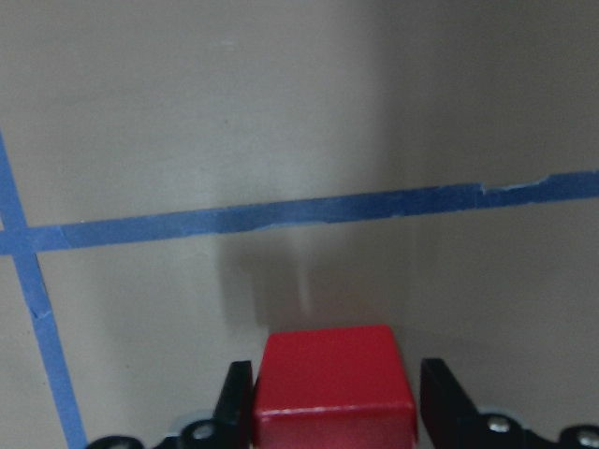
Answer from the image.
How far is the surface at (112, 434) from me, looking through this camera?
19.9 cm.
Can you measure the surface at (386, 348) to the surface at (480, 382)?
5.7 cm.
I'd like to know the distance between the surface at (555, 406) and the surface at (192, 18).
21.3 cm.
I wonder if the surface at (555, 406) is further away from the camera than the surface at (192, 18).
Yes.
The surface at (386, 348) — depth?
15.7 cm.
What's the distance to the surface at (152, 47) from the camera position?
15.5 cm.
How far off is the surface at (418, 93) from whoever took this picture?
15.5 cm.
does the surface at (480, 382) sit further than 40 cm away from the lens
No.
